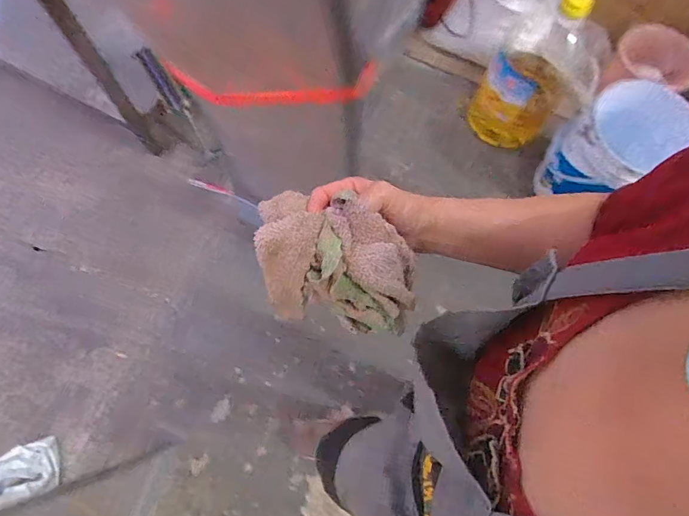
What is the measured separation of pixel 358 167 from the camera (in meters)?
1.469

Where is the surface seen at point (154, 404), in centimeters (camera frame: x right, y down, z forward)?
(-54.8, 42.4, 120.4)

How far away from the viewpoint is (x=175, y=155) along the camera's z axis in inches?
56.07

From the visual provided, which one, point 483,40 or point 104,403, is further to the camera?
point 483,40

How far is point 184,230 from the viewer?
1.400 meters

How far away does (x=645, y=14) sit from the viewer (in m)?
1.493

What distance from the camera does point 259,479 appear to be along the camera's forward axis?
115.6 cm

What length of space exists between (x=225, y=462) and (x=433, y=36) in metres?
1.558

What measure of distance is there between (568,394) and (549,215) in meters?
0.235

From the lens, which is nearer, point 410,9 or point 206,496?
point 206,496

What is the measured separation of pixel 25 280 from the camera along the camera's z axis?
1324 millimetres

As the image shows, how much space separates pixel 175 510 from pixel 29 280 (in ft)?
2.763

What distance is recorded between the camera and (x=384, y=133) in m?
1.495

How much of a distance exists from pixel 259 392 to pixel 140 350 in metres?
0.379

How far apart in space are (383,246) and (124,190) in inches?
51.91

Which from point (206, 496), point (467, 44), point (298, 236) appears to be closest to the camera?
point (298, 236)

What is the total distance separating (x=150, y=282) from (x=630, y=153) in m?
1.474

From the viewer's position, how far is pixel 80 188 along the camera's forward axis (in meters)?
1.401

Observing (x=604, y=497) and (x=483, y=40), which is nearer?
(x=604, y=497)

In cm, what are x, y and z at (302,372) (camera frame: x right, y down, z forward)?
(-12.9, 34.4, 126.4)

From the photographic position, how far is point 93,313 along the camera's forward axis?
1282 mm

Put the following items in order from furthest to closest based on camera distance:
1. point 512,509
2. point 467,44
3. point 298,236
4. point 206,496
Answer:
1. point 467,44
2. point 206,496
3. point 298,236
4. point 512,509

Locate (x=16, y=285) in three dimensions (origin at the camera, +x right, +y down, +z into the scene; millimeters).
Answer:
(-1043, 88, 1317)
